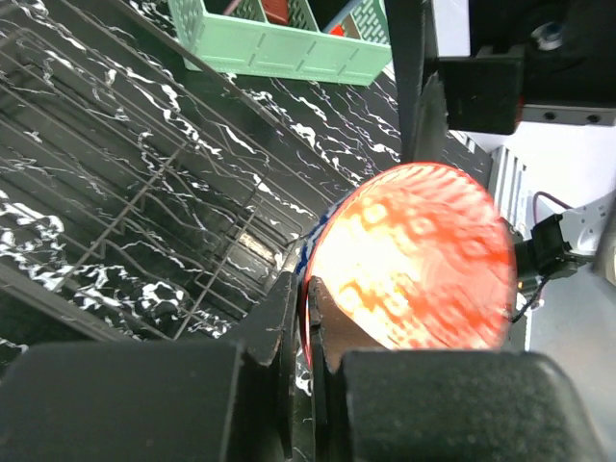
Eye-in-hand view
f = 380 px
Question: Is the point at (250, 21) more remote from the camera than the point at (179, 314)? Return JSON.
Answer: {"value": true}

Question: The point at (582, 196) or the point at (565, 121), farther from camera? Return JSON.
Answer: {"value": "point at (582, 196)"}

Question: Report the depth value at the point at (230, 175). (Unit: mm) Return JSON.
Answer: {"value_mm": 468}

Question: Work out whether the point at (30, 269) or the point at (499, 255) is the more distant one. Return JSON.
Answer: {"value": "point at (30, 269)"}

